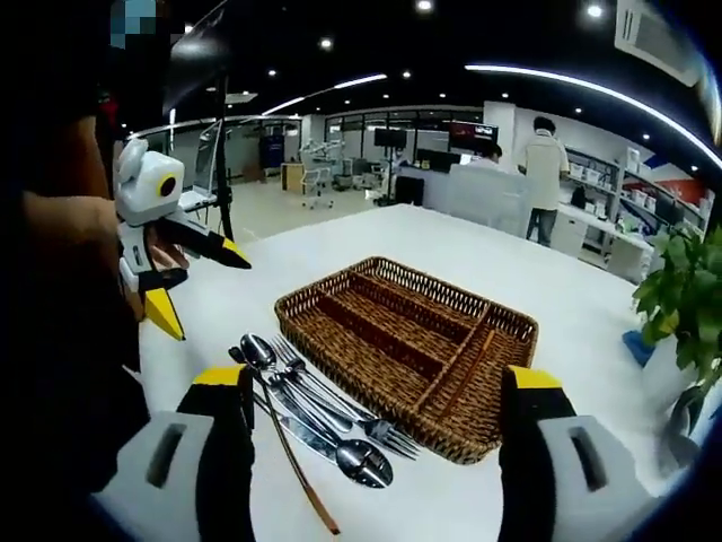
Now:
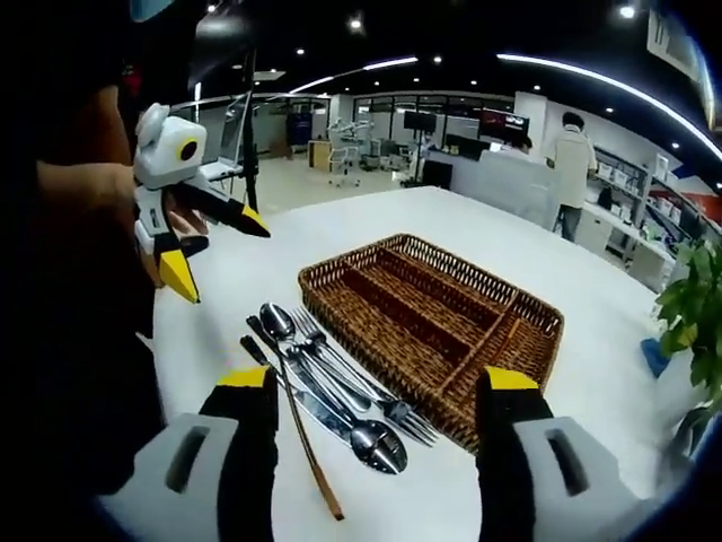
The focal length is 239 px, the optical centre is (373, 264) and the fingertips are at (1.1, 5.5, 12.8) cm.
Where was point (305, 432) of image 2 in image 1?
[293, 454]
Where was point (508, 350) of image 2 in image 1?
[484, 361]
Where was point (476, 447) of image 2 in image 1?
[459, 456]
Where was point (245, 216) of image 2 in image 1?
[225, 249]
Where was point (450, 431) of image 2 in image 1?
[431, 444]
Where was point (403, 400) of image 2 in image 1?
[383, 418]
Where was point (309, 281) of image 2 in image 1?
[285, 311]
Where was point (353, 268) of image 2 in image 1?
[327, 295]
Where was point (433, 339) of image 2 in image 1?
[408, 358]
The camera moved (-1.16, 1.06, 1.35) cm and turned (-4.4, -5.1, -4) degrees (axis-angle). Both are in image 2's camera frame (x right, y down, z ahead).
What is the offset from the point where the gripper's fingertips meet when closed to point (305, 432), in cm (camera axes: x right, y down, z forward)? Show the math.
Same point in image 1: (293, 454)
Lens distortion: too large to triangulate
Depth ≈ 19.0 cm
Right of the camera ≈ -6.9 cm
Down from the camera ≈ 16.9 cm
From the fingertips = (right, down, depth) − fingertips = (-6.9, 16.9, 19.0) − (1.1, 5.5, 12.8) = (-8.0, 11.4, 6.2) cm
Between the fingers? no
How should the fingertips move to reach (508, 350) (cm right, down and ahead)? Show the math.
Same point in image 1: (484, 361)
Lens distortion: too large to triangulate
Depth ≈ 28.3 cm
Right of the camera ≈ 19.0 cm
Down from the camera ≈ 12.2 cm
From the fingertips = (right, down, depth) − fingertips = (19.0, 12.2, 28.3) − (1.1, 5.5, 12.8) = (17.9, 6.7, 15.5) cm
Between the fingers? no
